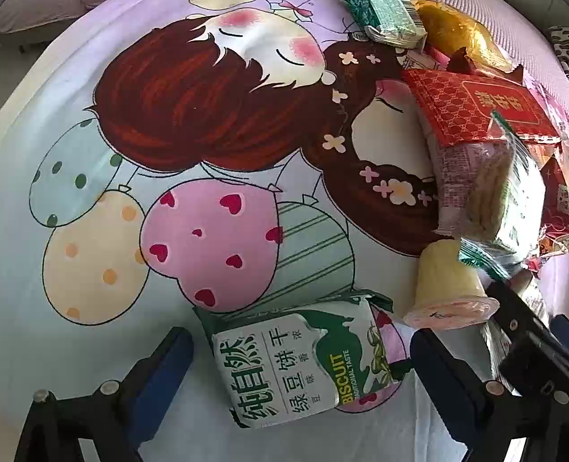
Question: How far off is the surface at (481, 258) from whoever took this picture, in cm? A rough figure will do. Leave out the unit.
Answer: 10

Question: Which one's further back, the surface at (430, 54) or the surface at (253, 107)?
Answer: surface at (430, 54)

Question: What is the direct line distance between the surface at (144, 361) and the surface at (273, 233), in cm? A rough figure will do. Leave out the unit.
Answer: 8

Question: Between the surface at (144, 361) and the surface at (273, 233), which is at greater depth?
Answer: surface at (273, 233)

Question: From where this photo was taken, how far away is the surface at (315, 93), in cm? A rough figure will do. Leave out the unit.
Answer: 15

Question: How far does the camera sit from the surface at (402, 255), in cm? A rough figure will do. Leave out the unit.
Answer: 13

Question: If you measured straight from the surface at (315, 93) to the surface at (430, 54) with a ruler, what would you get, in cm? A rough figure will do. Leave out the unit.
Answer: 13

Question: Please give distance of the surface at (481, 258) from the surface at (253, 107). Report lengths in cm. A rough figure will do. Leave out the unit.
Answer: 13

